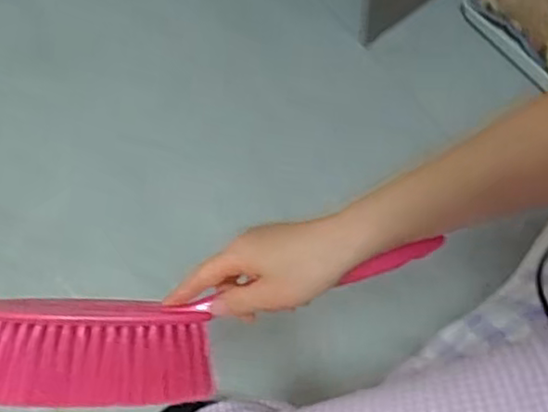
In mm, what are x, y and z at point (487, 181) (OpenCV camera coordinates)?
(142, -16, 426)

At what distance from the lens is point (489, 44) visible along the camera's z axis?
47.25 inches

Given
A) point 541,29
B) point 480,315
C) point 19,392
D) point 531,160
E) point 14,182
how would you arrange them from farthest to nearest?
1. point 14,182
2. point 541,29
3. point 480,315
4. point 19,392
5. point 531,160

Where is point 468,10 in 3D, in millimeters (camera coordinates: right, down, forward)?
(351, -351, 1172)

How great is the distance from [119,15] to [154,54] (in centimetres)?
10.2

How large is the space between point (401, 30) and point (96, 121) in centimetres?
61.3

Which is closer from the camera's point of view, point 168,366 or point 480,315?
point 168,366

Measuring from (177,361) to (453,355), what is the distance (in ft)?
0.82

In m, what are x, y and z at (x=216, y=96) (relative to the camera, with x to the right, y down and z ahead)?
(-0.118, -0.228, 1.386)

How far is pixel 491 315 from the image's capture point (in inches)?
22.98

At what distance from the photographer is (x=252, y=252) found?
46.2cm

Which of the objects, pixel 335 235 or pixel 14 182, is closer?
pixel 335 235

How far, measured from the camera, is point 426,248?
0.49 meters

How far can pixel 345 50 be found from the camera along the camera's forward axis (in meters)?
1.26

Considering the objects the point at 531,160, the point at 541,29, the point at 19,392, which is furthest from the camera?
the point at 541,29

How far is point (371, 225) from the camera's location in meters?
0.44

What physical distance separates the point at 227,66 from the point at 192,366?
978mm

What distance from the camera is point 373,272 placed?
1.617 feet

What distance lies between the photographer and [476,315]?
592 millimetres

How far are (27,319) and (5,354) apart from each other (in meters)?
0.03

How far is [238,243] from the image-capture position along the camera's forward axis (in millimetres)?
466

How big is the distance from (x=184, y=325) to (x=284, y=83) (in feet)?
2.99

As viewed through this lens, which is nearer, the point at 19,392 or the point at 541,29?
the point at 19,392
